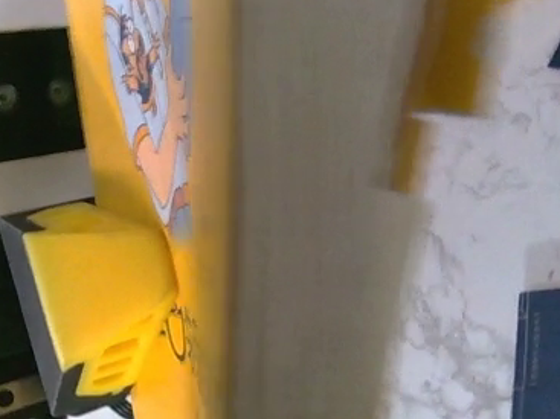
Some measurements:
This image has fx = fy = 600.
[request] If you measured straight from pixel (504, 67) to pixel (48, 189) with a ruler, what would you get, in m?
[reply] Just about 0.460 m.
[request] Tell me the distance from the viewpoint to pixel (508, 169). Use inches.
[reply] Around 20.0 in.
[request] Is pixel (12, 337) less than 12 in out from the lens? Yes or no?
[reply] Yes
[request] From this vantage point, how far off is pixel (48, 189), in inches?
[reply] Close to 7.7 in.
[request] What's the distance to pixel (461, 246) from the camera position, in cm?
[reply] Roughly 54.0 cm.
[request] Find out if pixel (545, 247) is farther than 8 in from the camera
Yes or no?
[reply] Yes
